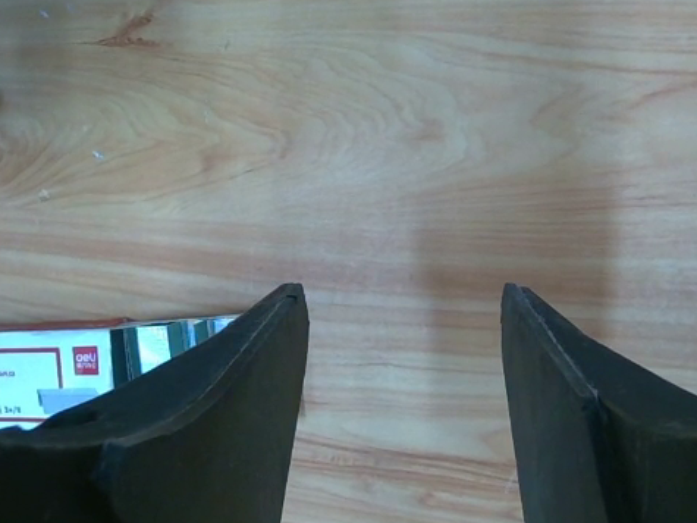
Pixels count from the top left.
* **the point at [294, 137] observed depth (millimeters):** 204
* **estimated depth of the point at [528, 429] (millimeters):** 115
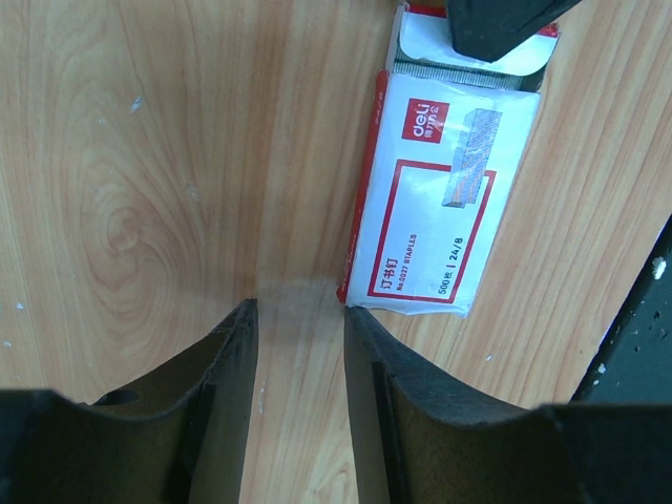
* **the point at [532, 415] observed depth (millimeters):** 37
* **estimated depth of the point at [311, 197] (millimeters):** 134
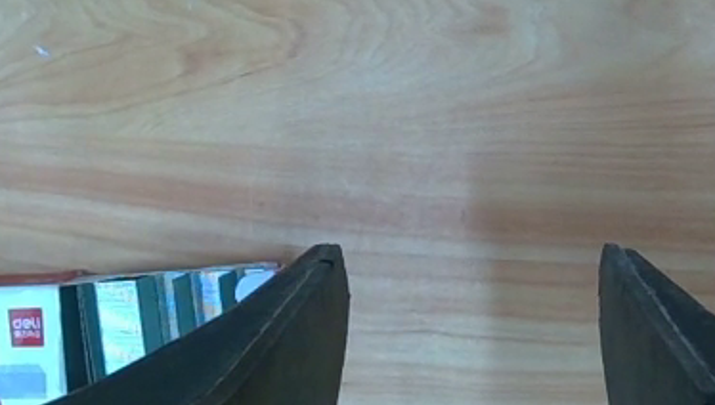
* **the point at [419, 381] observed depth (millimeters):** 201
* **estimated depth of the point at [297, 140] (millimeters):** 204
